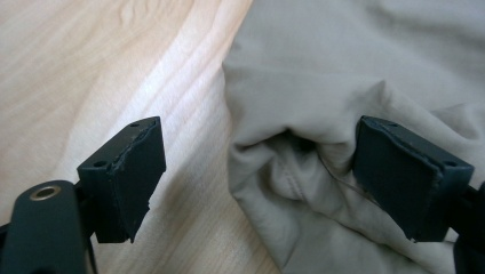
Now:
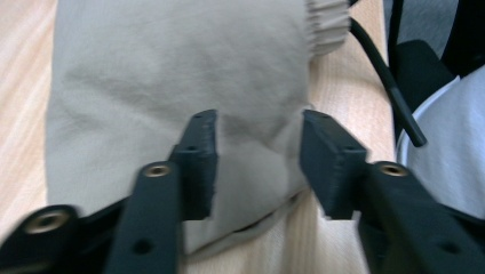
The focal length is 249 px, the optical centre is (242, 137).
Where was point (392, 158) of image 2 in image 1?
out of view
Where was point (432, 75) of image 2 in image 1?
out of view
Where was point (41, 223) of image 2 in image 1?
on the gripper
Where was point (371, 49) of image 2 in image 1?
out of view
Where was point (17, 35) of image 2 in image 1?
out of view
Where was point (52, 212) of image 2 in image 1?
on the gripper
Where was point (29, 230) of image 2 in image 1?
on the gripper
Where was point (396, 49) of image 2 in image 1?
out of view
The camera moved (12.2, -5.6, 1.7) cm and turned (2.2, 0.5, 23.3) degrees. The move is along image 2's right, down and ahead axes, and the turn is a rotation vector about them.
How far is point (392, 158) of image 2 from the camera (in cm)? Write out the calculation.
Same point in image 1: out of view, so can't triangulate
Estimated depth ~ 11.5 cm
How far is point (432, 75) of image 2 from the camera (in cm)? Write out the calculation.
Same point in image 1: out of view, so can't triangulate
Estimated depth ~ 21.0 cm
